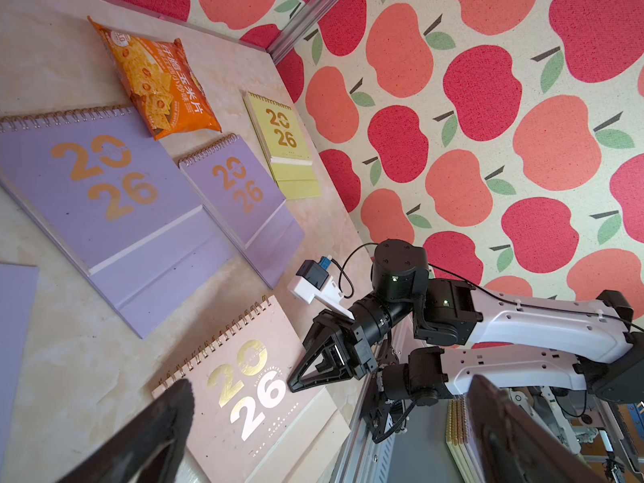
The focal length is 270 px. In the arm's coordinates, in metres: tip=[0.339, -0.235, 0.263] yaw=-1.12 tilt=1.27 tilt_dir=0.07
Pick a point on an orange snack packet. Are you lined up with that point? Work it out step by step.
Orange snack packet: at (160, 83)
Going straight down, the gripper lands at: (95, 421)
Error right in the picture ~ -0.085 m, ignoring height (the point only appears right of the landing spot because of the viewpoint)
Error up in the picture ~ 0.331 m
Picture right, in the arm's axes = (cos(yaw), sin(yaw)) = (cos(-1.12), sin(-1.12)) = (0.436, -0.900)
Picture up, in the arm's axes = (-sin(yaw), cos(yaw)) = (0.900, 0.436)
Move = error right * picture right + error up * picture up = -0.085 * (0.436, -0.900) + 0.331 * (0.900, 0.436) = (0.261, 0.221) m
Target = tip + move = (0.339, -0.235) + (0.261, 0.221) = (0.600, -0.014) m
Length of the move = sqrt(0.261**2 + 0.221**2) = 0.342 m
Lined up (within 0.02 m)? 0.342 >= 0.02, so no
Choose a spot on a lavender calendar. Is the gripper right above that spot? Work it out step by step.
Lavender calendar: at (96, 182)
Going straight down, the gripper lands at: (95, 421)
Error right in the picture ~ -0.084 m
Error up in the picture ~ 0.195 m
Picture right, in the arm's axes = (cos(yaw), sin(yaw)) = (cos(-1.12), sin(-1.12)) = (0.436, -0.900)
Picture up, in the arm's axes = (-sin(yaw), cos(yaw)) = (0.900, 0.436)
Move = error right * picture right + error up * picture up = -0.084 * (0.436, -0.900) + 0.195 * (0.900, 0.436) = (0.139, 0.161) m
Target = tip + move = (0.339, -0.235) + (0.139, 0.161) = (0.478, -0.074) m
Length of the move = sqrt(0.139**2 + 0.161**2) = 0.213 m
Lined up (within 0.02 m)? 0.213 >= 0.02, so no
